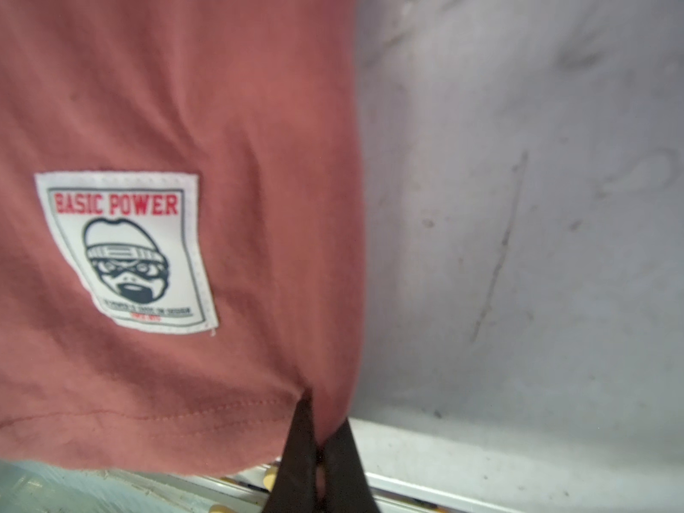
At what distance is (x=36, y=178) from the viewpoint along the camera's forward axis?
0.188ft

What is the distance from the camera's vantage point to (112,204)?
0.058 m

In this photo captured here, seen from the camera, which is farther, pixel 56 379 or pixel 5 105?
pixel 56 379

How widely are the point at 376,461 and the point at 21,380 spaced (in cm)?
12.9

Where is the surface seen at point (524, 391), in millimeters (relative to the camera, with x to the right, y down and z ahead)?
(47, 33, 80)

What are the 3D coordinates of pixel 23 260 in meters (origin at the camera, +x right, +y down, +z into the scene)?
(-0.087, 0.001, 0.071)

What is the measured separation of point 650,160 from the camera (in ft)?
0.162

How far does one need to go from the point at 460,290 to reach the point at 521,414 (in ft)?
0.141

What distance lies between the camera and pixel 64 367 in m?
0.088

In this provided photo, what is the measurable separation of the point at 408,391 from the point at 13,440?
0.157 metres

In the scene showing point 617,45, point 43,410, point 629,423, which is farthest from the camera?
point 43,410

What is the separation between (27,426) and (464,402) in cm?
16.1

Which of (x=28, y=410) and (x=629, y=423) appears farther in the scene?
(x=28, y=410)

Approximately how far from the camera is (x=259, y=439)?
100 mm

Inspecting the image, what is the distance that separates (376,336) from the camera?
0.081 m

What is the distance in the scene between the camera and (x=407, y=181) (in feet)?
0.187

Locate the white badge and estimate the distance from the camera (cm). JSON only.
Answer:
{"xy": [125, 253], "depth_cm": 6.5}

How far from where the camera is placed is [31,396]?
0.096 metres
